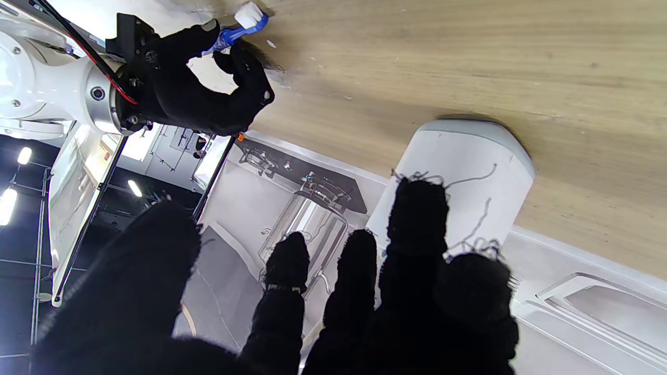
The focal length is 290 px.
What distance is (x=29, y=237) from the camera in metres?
3.727

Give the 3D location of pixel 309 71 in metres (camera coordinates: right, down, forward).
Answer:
(-0.017, -0.123, 0.277)

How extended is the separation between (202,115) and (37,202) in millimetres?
5476

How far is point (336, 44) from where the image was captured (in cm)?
20.3

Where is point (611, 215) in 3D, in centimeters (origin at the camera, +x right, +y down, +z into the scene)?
(25.2, 1.5, 24.8)

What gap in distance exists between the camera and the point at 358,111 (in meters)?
0.317

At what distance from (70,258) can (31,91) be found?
1456 millimetres

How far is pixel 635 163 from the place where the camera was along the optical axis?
162 millimetres

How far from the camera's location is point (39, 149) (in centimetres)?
420.8

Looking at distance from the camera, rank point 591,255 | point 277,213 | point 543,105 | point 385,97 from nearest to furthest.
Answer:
point 543,105 → point 385,97 → point 591,255 → point 277,213

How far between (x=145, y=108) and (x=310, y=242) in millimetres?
549

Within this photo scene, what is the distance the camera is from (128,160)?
15.234ft

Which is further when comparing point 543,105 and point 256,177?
point 256,177

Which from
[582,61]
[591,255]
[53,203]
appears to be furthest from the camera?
[53,203]

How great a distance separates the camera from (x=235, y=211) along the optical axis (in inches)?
41.34

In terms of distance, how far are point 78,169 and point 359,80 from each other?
207.9 cm

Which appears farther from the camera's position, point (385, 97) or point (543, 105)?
point (385, 97)

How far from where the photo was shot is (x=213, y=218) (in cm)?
112.6

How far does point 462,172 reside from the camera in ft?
0.641

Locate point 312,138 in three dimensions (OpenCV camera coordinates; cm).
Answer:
(-3.2, -13.0, 61.8)

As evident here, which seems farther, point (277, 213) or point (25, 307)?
point (25, 307)

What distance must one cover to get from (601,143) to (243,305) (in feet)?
2.908

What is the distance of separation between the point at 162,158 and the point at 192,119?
519.2cm
